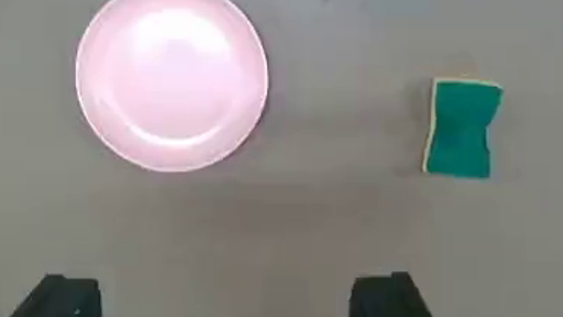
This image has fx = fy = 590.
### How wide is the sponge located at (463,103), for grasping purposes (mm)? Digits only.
59

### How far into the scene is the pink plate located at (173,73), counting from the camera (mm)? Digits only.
630

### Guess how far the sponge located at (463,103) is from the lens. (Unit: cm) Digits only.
61.2

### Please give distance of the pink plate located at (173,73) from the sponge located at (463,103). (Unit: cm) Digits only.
30.7

